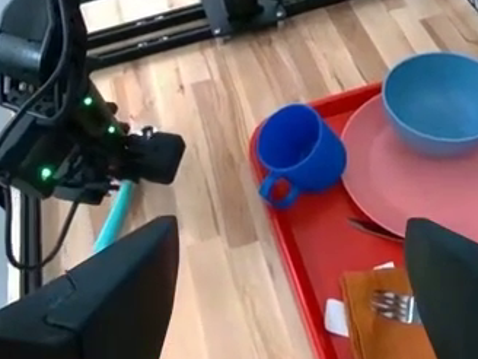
From the end effector fingertips to the tray located at (298, 276) it is 17.6 inches.
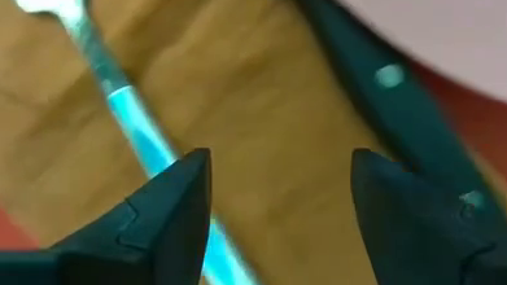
From the end effector fingertips to the brown napkin located at (221, 56) it is 1.5 inches.
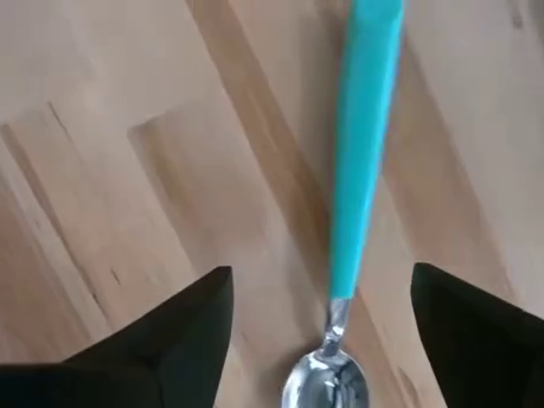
From the end effector fingertips to the teal-handled metal spoon located at (356, 178) it is 2.0 inches.
